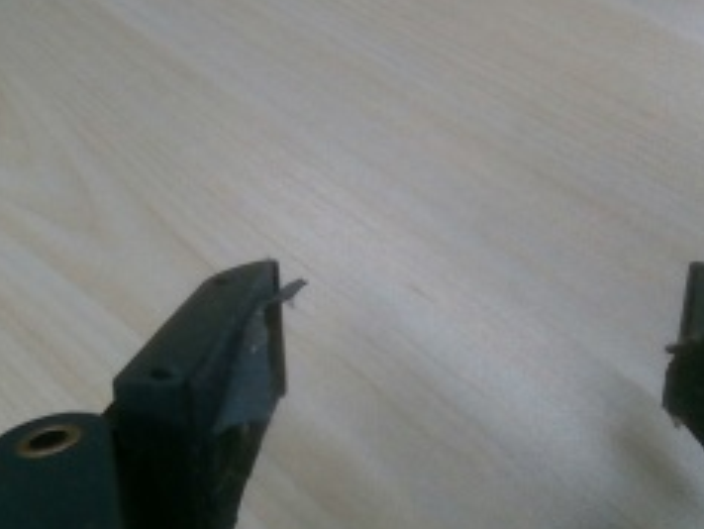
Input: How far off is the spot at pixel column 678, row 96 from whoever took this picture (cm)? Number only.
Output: 15
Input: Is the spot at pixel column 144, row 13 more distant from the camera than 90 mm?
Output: yes
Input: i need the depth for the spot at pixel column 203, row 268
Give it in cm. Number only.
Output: 15
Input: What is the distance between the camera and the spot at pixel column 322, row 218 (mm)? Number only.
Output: 149
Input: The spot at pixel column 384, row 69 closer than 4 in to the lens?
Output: no
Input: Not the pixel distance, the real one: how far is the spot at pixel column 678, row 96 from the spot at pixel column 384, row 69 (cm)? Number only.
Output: 7
